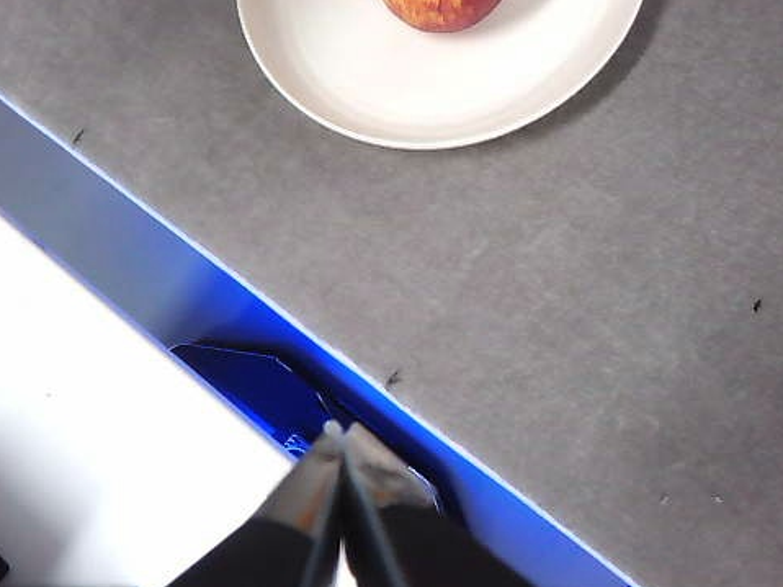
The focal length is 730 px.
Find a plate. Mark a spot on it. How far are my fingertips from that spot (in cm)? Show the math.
Where the fingertips would meet: at (344, 448), depth ≈ 13.4 cm
Plate: at (388, 84), depth ≈ 37.3 cm
Forward = object depth - fingertip depth = 37.3 - 13.4 = 23.9 cm
Right of the fingertips ≈ 2.2 cm
Down from the fingertips ≈ -13.9 cm
Straight-line distance = √(forward² + right² + down²) = √(23.9² + 2.2² + (-13.9)²) = 27.7 cm
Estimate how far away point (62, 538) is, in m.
0.360
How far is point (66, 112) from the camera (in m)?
0.408
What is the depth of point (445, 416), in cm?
34.1
